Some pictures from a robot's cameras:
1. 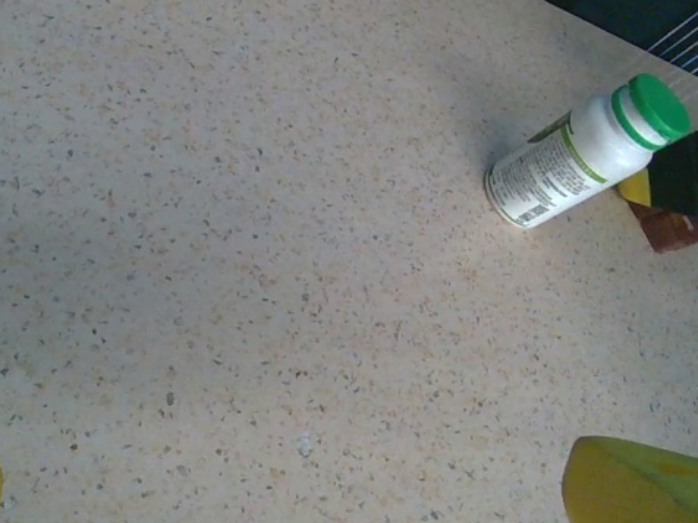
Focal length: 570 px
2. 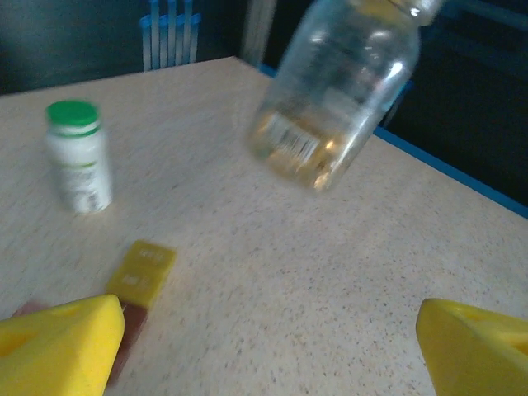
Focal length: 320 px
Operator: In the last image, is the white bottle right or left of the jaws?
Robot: left
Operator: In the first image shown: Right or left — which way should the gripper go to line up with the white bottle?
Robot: right
